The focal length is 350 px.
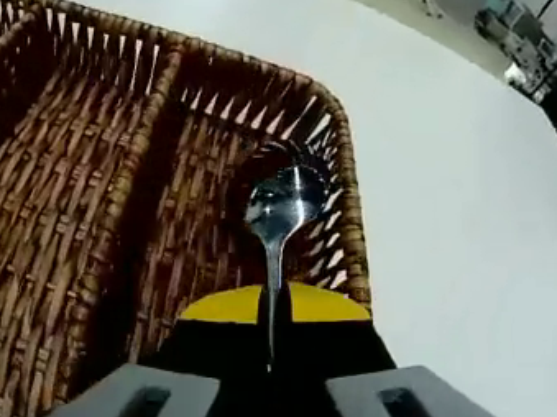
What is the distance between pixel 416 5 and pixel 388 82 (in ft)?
12.24

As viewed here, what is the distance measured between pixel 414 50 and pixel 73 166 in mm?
410

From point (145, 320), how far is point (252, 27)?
246 millimetres

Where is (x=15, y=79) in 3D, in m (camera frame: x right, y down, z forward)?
(-0.126, -0.053, 0.122)

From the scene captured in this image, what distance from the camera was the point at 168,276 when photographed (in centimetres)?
13.3

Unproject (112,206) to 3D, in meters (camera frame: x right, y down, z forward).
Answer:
(-0.048, 0.001, 0.095)

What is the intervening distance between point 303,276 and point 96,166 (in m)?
0.10

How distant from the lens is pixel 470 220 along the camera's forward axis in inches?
9.58

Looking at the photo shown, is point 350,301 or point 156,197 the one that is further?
point 156,197

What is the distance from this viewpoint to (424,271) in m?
0.20

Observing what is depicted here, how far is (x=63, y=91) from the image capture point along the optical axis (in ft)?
0.49

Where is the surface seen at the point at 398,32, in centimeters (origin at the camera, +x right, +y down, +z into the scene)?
(16.4, -22.8, 40.1)

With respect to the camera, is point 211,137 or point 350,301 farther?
point 211,137

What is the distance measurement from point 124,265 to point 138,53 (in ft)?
0.33

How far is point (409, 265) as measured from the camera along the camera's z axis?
196 mm

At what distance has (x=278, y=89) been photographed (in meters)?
0.16

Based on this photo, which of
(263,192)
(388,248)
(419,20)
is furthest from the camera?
(419,20)

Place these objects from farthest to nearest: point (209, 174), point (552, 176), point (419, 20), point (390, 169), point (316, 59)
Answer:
point (419, 20), point (552, 176), point (316, 59), point (390, 169), point (209, 174)

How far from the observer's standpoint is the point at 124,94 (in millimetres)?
164

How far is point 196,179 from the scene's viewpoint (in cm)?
16.0

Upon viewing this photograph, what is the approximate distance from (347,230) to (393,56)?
302 millimetres

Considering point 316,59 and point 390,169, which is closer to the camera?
point 390,169

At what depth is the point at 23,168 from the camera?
0.12 metres
